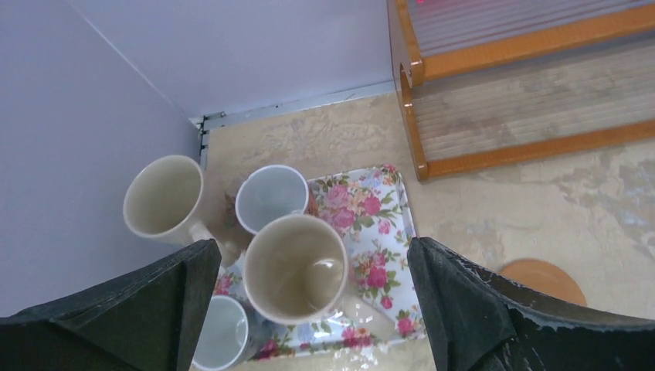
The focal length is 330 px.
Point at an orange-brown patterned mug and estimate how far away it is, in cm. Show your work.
Pixel: (273, 195)
Edges: (235, 207), (308, 186)
Size in pixels = √((308 - 235)² + (207 - 186)²) = 76 px
Real size ≈ 8.3 cm
Depth = focal length × real size / size in pixels = 330 × 8.3 / 76 = 36.0 cm
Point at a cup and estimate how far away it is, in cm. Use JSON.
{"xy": [296, 259], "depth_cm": 35.5}
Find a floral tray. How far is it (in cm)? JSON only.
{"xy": [360, 195], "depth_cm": 44.1}
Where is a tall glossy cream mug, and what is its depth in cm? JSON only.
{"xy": [167, 195], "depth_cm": 38.2}
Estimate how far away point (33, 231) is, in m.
0.300
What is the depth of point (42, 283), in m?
0.301
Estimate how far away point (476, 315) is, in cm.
8.5
